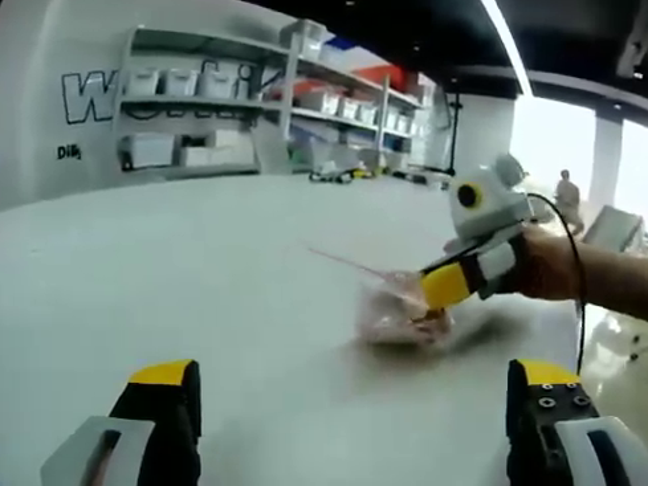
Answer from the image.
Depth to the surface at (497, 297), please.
approx. 28.9 centimetres
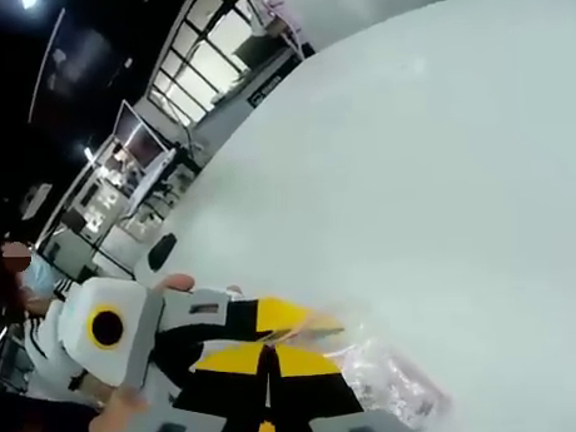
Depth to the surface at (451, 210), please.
approx. 18.6 centimetres
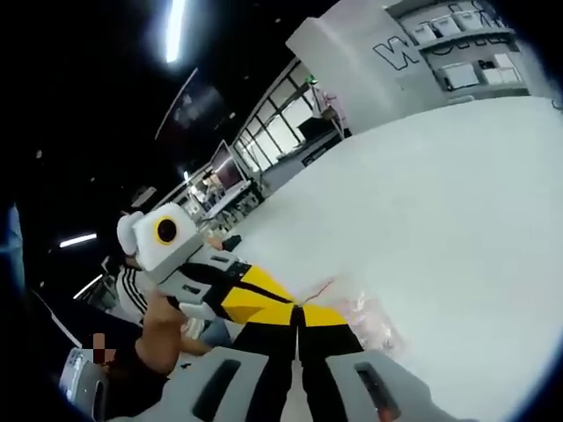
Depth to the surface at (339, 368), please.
approx. 4.9 centimetres
